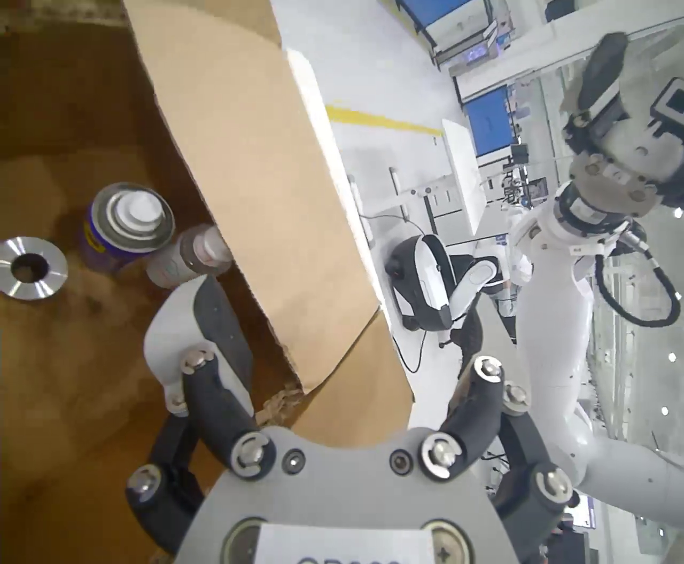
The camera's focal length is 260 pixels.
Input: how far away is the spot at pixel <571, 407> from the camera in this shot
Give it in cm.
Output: 35.1
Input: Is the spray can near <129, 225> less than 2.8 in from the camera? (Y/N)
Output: N
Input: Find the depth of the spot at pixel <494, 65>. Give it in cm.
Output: 505.9
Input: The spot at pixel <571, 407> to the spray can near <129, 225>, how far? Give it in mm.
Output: 543
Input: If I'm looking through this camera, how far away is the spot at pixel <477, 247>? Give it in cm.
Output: 278.4
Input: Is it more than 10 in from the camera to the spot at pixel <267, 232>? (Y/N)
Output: N
